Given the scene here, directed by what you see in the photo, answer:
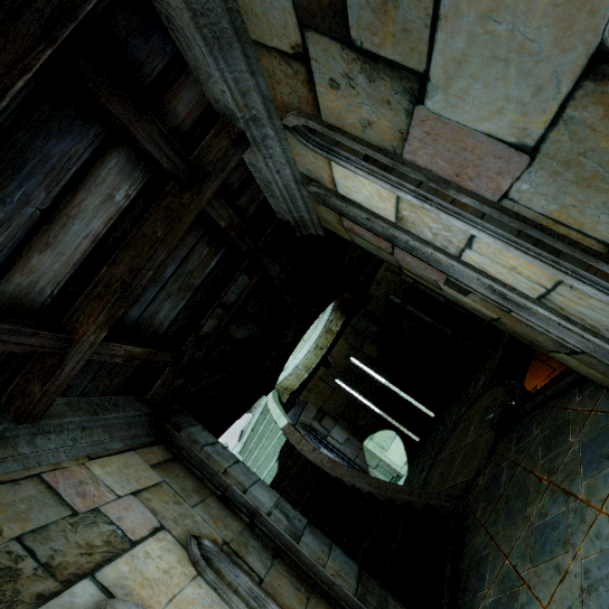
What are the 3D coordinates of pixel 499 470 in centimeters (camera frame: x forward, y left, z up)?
(536, -292, -246)

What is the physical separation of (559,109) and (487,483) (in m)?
5.71

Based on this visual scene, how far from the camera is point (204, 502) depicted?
12.2 ft

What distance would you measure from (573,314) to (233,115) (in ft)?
9.95

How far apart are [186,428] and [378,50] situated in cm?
432

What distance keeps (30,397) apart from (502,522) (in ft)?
17.1

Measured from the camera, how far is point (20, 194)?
215cm

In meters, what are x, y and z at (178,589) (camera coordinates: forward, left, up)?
(2.61, 0.88, -1.99)

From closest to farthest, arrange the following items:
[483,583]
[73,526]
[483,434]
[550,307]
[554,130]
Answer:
[554,130]
[73,526]
[550,307]
[483,583]
[483,434]

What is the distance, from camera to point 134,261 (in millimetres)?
2865

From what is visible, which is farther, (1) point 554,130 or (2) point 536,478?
(2) point 536,478

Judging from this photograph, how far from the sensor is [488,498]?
5.17m

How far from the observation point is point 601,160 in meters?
1.43

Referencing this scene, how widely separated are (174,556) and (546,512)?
3.66 metres

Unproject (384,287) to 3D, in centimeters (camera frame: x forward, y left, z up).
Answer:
(1205, -273, 62)

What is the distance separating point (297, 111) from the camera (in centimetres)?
253

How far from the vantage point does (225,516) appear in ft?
12.3

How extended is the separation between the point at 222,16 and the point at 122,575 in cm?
354

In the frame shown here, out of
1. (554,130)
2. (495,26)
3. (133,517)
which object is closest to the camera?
(495,26)

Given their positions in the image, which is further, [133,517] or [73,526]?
[133,517]

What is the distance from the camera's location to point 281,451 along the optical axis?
8384 mm

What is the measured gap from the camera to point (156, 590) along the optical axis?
2.49 m

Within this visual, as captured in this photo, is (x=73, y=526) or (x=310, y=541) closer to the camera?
(x=73, y=526)
